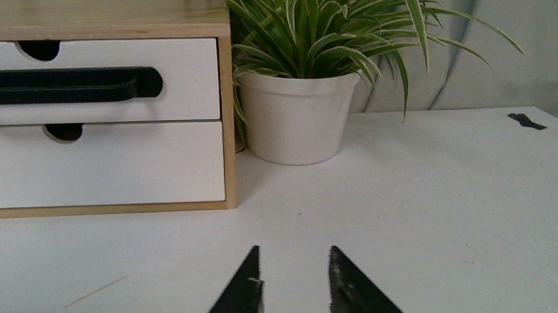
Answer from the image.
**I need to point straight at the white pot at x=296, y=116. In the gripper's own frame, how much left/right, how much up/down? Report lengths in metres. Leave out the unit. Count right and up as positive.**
0.044, -0.118

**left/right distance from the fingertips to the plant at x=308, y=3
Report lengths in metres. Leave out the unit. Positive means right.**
0.049

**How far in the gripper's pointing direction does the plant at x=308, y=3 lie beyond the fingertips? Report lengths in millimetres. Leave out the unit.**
373

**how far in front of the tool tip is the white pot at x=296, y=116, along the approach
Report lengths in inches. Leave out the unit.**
15.1

